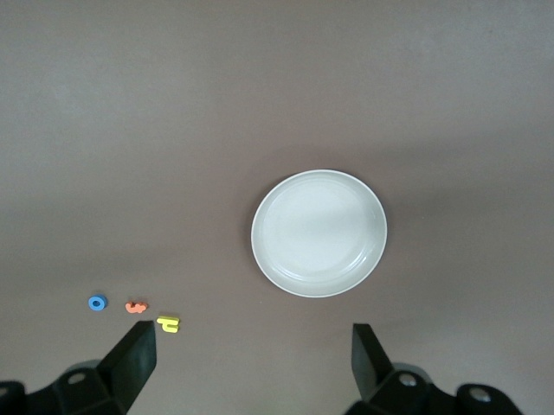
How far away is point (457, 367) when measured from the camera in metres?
0.588

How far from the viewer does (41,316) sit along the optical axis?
1.741 ft

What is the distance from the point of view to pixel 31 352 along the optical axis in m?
0.549

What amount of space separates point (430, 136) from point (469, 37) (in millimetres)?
134

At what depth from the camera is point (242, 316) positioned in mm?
545

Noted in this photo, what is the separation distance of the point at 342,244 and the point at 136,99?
0.356 meters

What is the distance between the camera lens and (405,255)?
20.62 inches

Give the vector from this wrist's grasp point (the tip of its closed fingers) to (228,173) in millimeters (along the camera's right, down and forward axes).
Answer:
(-61, -110, 314)

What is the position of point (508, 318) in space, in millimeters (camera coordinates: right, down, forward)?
(389, 187, 563)

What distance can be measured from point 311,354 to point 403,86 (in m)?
0.449

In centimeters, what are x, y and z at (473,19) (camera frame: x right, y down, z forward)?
(25.4, -24.8, 43.3)

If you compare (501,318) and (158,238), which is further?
(501,318)

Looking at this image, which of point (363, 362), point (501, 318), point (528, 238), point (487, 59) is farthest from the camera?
point (501, 318)

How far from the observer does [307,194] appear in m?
0.487

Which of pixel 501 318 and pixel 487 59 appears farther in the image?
pixel 501 318

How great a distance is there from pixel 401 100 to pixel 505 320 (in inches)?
16.37

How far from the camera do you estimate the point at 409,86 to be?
0.453 m

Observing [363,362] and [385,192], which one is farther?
[385,192]

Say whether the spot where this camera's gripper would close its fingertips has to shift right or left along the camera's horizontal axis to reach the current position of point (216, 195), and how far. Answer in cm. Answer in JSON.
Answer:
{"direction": "left", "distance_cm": 7.9}

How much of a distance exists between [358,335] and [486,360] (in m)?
0.603

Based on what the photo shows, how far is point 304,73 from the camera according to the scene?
44.4cm

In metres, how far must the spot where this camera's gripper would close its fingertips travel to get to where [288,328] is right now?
0.416

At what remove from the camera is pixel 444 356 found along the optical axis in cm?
58.1

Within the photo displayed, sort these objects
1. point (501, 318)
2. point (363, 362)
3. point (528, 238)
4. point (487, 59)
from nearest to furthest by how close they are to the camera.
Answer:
point (363, 362) < point (487, 59) < point (528, 238) < point (501, 318)

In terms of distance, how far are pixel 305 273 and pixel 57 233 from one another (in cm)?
37.8

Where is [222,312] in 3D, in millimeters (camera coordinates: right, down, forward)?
(-92, 168, 541)

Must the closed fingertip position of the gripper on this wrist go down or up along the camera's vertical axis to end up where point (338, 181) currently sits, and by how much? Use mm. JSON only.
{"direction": "up", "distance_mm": 98}
